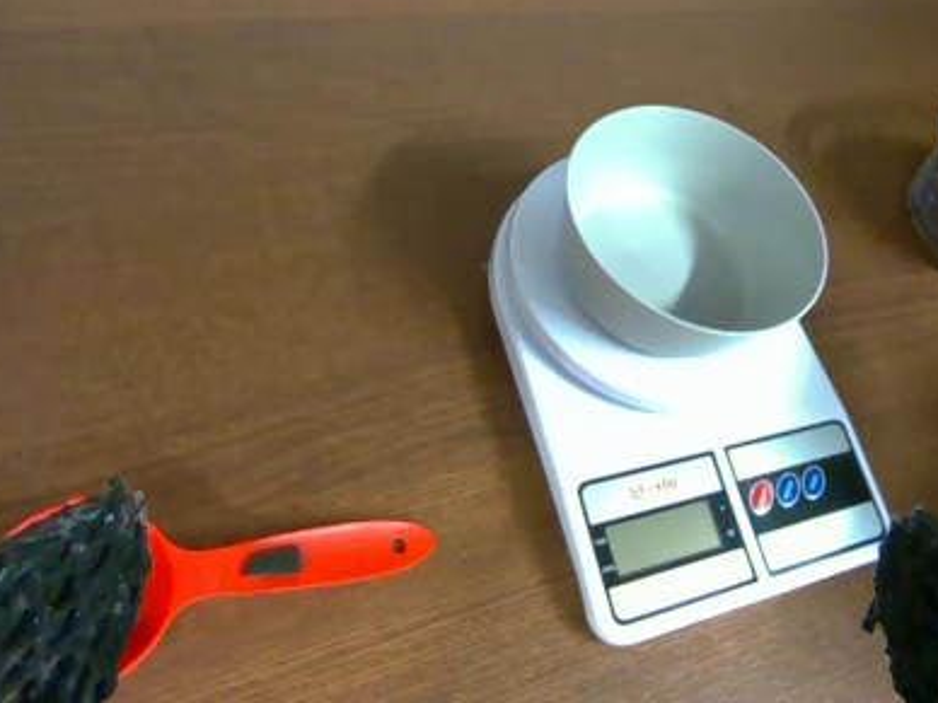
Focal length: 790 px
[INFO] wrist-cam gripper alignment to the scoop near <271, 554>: left: 9 cm, down: 14 cm
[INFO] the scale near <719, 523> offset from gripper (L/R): right: 8 cm
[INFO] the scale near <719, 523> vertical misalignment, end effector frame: down: 17 cm
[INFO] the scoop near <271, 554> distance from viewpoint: 28 cm
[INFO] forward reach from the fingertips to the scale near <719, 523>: 18 cm
